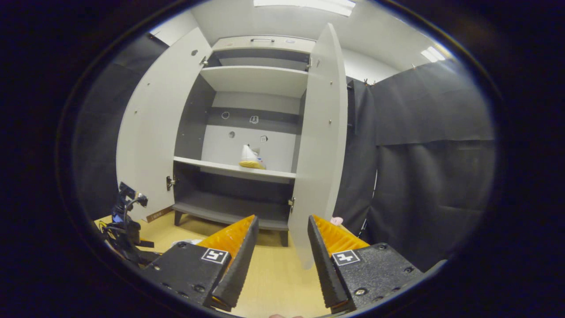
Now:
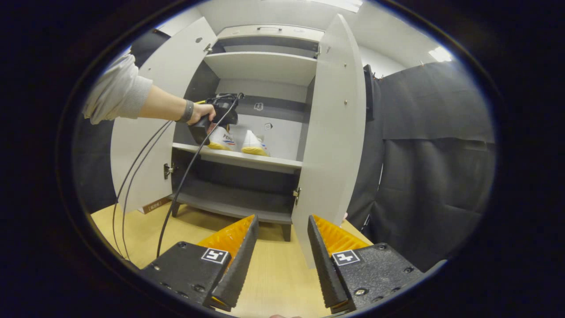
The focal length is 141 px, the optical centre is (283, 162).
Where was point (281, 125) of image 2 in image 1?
[276, 137]
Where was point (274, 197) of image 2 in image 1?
[271, 206]
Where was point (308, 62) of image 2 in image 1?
[300, 75]
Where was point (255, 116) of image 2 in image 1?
[251, 129]
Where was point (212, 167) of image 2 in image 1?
[212, 178]
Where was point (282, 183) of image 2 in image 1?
[278, 193]
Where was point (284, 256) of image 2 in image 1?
[282, 260]
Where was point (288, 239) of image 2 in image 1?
[286, 244]
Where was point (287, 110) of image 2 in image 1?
[281, 122]
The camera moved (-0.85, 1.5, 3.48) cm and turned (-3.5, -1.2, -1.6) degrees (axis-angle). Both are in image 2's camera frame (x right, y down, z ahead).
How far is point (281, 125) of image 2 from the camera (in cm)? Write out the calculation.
Match in image 1: (276, 137)
Lens distortion: too large to triangulate
Estimated depth ≈ 66.4 cm
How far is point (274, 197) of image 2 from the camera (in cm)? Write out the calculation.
Match in image 1: (271, 206)
Lens distortion: too large to triangulate
Estimated depth ≈ 58.7 cm
